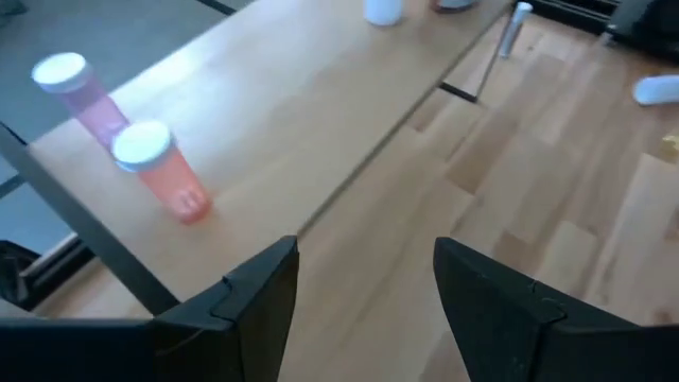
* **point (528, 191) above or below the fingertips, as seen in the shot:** above
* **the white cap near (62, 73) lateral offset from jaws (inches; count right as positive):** -6.3
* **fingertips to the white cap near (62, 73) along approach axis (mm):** 97
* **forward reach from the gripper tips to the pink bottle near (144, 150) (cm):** 5.4
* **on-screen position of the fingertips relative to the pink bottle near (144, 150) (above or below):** below
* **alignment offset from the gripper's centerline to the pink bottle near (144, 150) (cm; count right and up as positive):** [-9.9, 2.1]
